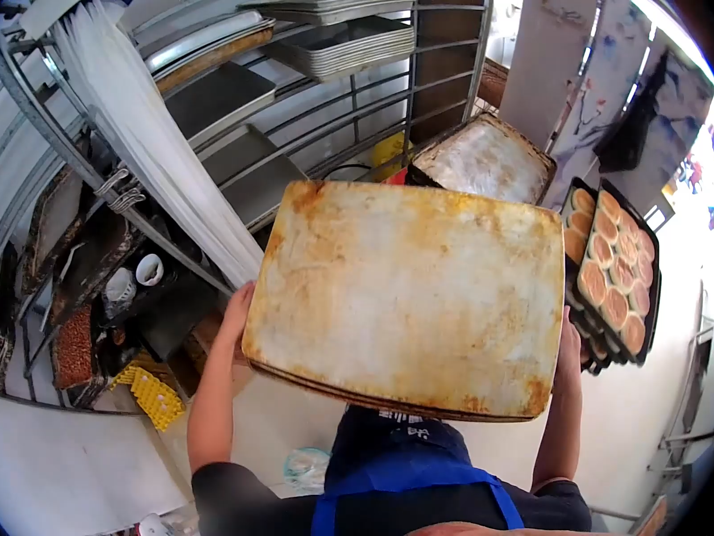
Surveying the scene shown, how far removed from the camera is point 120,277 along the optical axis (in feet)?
2.268

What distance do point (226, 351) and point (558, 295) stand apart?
60.6 cm

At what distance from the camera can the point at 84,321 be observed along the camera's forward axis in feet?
2.361

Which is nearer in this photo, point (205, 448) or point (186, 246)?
point (205, 448)

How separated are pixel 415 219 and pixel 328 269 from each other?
17.7 centimetres

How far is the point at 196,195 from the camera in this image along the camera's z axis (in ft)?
1.897

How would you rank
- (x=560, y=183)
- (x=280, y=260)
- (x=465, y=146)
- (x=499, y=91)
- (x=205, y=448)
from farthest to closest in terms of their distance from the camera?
(x=499, y=91) → (x=560, y=183) → (x=465, y=146) → (x=280, y=260) → (x=205, y=448)

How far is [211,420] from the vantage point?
36.8 cm

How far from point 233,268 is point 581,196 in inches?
49.63

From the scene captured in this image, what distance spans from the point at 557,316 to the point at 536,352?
0.071m

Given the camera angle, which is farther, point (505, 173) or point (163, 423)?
point (163, 423)

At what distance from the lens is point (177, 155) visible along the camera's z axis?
472 millimetres

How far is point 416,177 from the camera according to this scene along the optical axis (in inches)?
30.77

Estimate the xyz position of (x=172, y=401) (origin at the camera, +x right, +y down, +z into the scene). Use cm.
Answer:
(-105.7, 79.5, 120.8)

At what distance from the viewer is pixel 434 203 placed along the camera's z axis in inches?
18.69

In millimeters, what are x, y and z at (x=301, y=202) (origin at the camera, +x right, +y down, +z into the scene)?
(-110, -131, 533)

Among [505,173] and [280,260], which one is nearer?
[280,260]

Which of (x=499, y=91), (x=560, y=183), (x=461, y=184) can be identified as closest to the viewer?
(x=461, y=184)

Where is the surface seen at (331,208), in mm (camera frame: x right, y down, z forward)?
(-48, -113, 513)

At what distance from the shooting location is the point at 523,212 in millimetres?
437

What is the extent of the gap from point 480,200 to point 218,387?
0.582 meters

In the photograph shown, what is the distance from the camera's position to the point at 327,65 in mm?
625

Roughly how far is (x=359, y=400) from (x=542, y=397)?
1.064 ft
